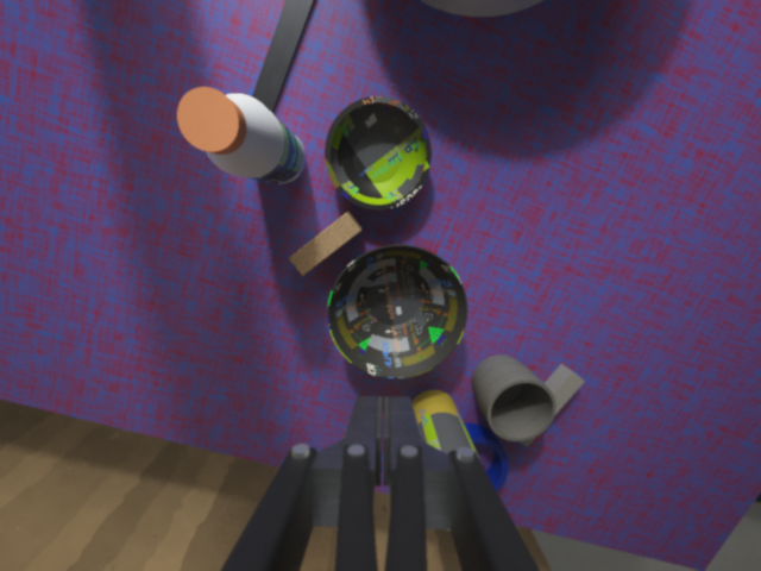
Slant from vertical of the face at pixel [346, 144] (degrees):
50
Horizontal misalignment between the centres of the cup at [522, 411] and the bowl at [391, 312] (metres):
0.156
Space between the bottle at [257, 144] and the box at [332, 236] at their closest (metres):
0.054
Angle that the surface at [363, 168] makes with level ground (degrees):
1
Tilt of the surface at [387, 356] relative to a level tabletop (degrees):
55
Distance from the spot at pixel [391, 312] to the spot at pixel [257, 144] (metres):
0.210
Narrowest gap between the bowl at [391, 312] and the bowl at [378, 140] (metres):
0.036
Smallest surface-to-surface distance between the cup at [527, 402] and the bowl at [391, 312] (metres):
0.058
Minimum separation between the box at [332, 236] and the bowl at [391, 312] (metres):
0.020
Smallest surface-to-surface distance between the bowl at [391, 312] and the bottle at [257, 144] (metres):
0.089
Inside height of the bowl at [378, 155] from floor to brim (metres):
0.027
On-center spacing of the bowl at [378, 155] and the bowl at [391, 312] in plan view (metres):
0.139
